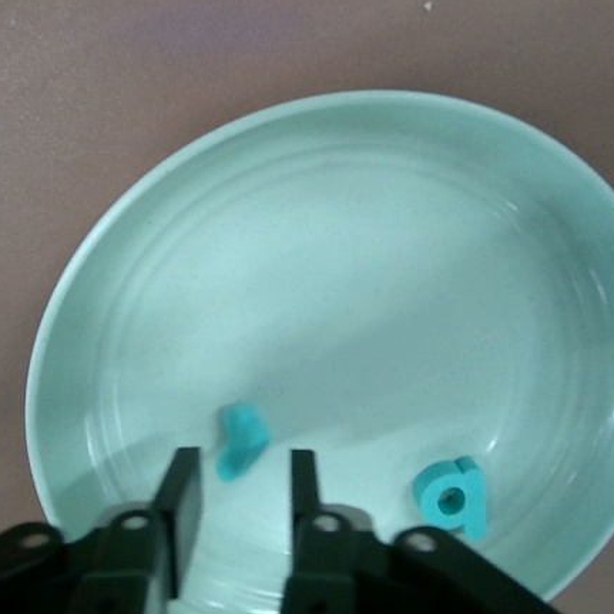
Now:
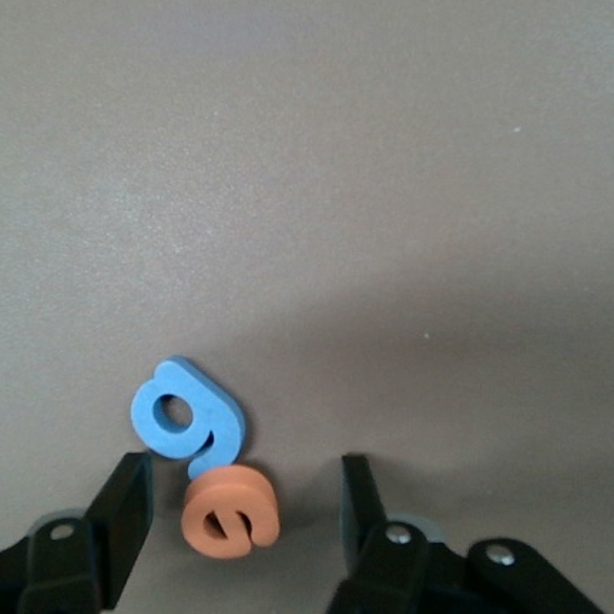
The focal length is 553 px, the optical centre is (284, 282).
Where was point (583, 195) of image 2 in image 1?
out of view
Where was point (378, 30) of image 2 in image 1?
out of view
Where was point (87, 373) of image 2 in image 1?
out of view
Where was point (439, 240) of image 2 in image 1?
out of view
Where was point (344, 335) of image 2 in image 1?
out of view
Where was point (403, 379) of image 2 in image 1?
out of view
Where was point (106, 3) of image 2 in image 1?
out of view
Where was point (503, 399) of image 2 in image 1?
out of view
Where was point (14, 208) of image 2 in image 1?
out of view
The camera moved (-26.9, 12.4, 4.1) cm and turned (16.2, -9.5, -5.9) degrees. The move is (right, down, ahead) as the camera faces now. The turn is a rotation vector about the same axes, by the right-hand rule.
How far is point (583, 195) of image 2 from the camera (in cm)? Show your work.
Same point in image 1: out of view, so can't triangulate
Depth ≈ 14.9 cm
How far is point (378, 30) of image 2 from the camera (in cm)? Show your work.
Same point in image 1: out of view, so can't triangulate
Depth ≈ 15.4 cm
